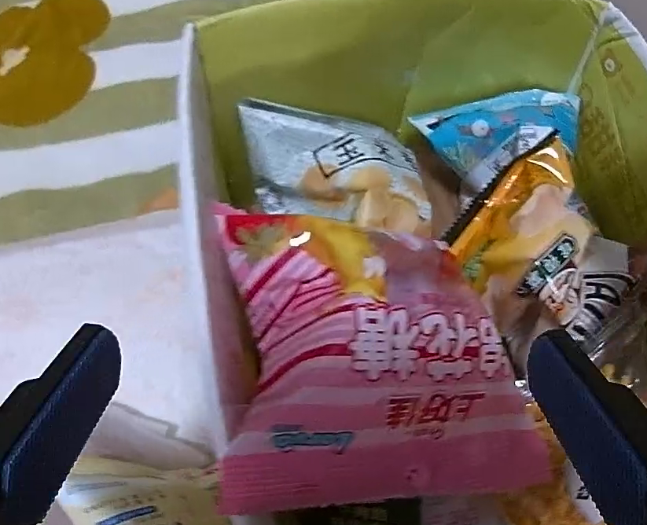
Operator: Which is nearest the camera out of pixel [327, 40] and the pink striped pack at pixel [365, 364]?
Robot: The closer one is the pink striped pack at pixel [365, 364].
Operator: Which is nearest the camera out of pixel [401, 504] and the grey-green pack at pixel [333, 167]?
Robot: The closer one is pixel [401, 504].
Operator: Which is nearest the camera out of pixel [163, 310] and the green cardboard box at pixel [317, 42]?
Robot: The closer one is the green cardboard box at pixel [317, 42].
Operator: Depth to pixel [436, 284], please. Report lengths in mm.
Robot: Around 168 millimetres.
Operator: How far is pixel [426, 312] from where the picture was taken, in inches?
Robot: It's about 6.2 inches away.
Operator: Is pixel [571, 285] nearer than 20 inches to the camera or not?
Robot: yep
